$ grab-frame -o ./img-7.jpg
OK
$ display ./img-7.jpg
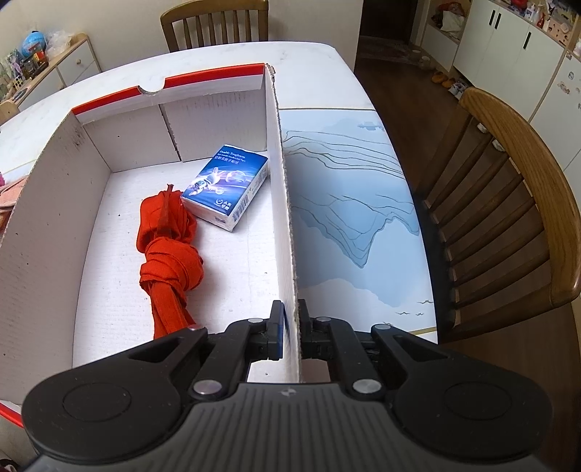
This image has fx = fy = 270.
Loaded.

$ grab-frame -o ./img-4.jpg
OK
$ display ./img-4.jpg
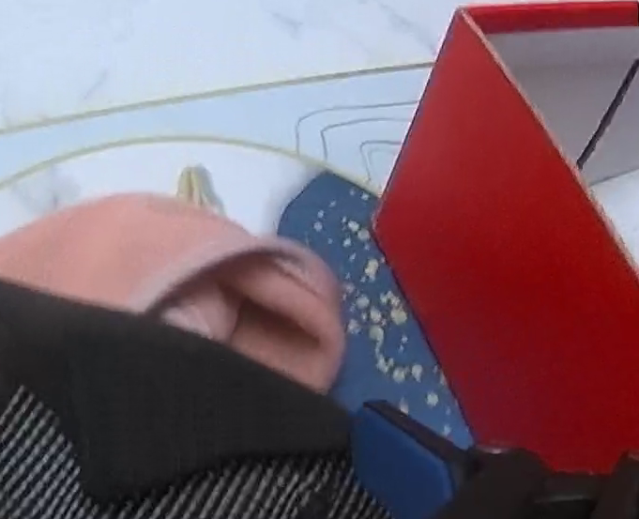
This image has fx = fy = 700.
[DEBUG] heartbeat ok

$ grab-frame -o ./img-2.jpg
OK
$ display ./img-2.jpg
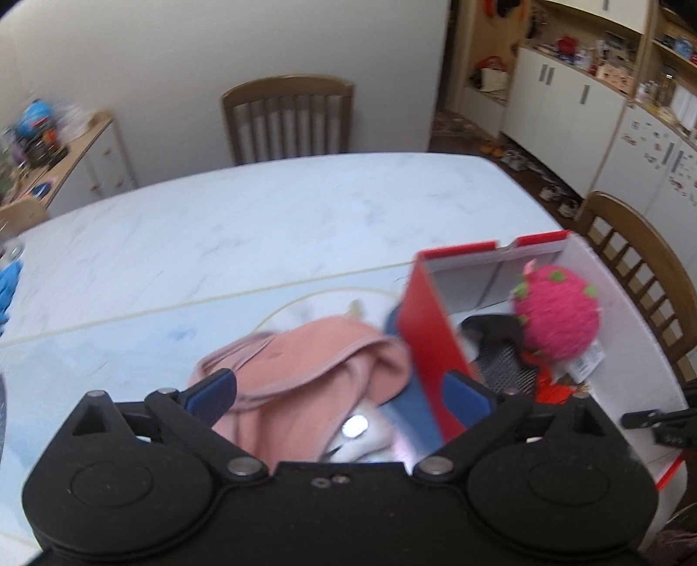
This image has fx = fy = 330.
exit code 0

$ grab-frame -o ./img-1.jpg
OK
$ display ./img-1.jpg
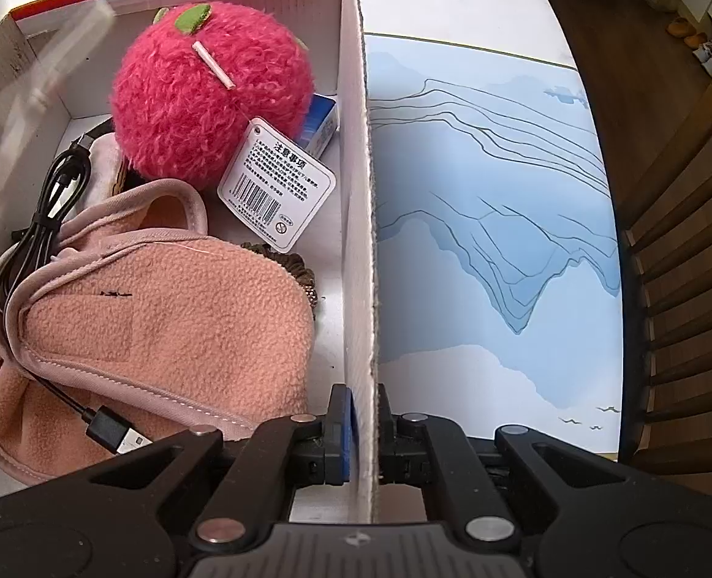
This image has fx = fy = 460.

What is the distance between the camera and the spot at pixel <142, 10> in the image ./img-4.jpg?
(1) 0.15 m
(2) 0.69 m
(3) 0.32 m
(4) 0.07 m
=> (3) 0.32 m
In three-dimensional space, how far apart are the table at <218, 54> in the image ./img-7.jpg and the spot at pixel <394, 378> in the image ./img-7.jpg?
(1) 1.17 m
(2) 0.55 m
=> (2) 0.55 m
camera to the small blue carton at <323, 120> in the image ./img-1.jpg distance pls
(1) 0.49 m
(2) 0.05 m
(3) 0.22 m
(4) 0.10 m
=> (3) 0.22 m
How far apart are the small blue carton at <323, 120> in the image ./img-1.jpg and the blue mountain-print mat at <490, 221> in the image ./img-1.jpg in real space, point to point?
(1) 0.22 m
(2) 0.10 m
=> (2) 0.10 m
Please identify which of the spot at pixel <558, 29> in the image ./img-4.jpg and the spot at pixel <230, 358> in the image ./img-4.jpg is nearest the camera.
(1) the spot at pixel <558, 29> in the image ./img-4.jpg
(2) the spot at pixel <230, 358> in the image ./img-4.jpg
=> (2) the spot at pixel <230, 358> in the image ./img-4.jpg
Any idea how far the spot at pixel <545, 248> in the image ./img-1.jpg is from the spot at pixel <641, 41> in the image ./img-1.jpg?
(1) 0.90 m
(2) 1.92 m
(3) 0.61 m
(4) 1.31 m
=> (2) 1.92 m
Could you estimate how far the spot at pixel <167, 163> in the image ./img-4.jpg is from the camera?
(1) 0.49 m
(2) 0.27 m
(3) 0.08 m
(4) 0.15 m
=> (2) 0.27 m
